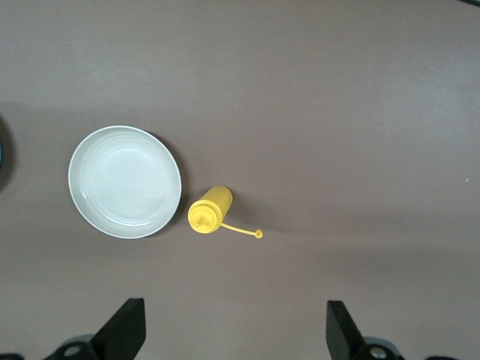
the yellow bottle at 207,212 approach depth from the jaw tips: 9.9 inches.
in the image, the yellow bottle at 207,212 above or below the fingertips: Above.
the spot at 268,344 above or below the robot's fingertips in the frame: Below.
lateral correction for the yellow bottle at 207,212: Left.
